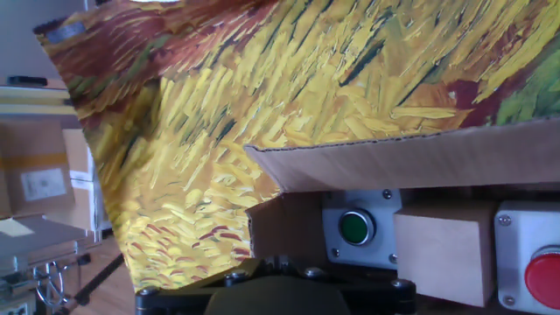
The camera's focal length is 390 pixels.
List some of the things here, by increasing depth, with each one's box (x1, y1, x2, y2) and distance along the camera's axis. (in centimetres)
- wooden block: [394, 200, 498, 307]; 27.3 cm
- open cardboard box: [246, 117, 560, 314]; 30.5 cm
- taped cardboard box: [46, 179, 104, 231]; 154.9 cm
- taped cardboard box: [0, 121, 74, 218]; 155.3 cm

